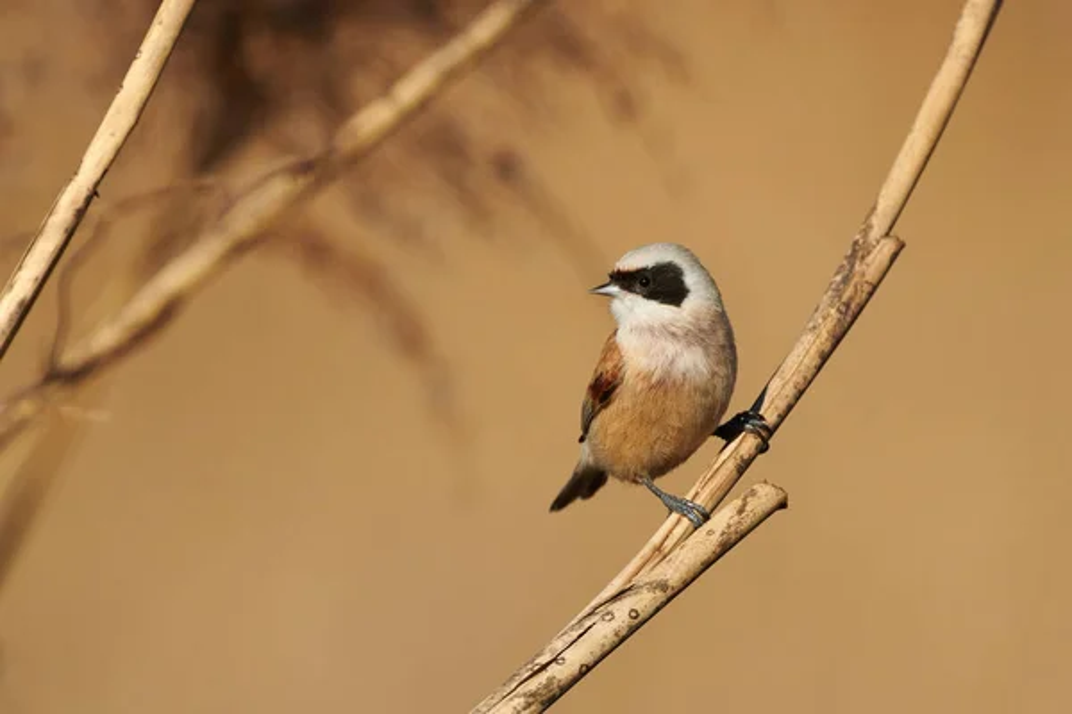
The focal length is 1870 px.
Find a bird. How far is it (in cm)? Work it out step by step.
Location: (658, 379)
Opposite edges: (640, 482), (683, 247)
Apparent size = sqrt((683 - 640)^2 + (482 - 247)^2) = 239 px
Actual size ≈ 6.2 cm
Distance from the camera = focal length * actual size / apparent size = 1870 * 6.2 / 239 = 48.5 cm
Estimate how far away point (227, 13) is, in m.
0.335
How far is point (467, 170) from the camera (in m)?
0.362
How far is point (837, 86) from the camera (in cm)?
56.2
